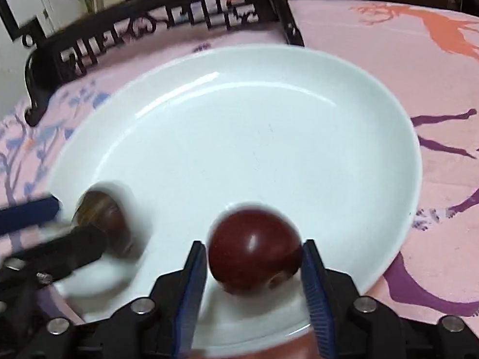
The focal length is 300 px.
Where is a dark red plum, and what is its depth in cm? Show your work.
Position in the image: (255, 252)
Opposite edges: (245, 206), (262, 287)
Span in the image = √((262 − 245)² + (287 − 206)²) = 83 px
Real span ≈ 3.5 cm
Depth = focal length × real span / span in the image = 300 × 3.5 / 83 = 12.7 cm
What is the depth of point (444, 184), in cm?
16.7
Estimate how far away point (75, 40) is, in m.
0.333
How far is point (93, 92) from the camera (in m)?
0.333
